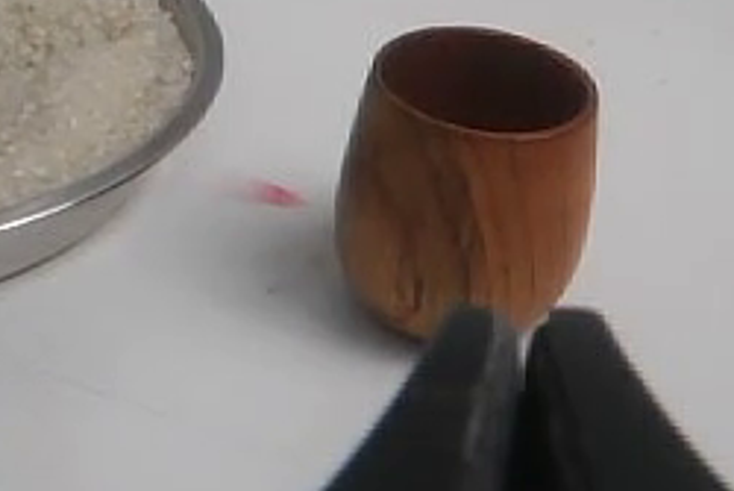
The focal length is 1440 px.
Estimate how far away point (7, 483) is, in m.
0.357
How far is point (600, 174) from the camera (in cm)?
52.9
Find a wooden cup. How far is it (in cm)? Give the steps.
Pixel: (465, 186)
Endpoints: (344, 161), (589, 210)
Apparent span = sqrt((589 - 344)**2 + (210 - 161)**2) = 250 px
Physical span ~ 7.0 cm
Distance = focal length * physical span / apparent span = 1440 * 7.0 / 250 = 40.3 cm
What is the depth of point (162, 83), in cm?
47.1
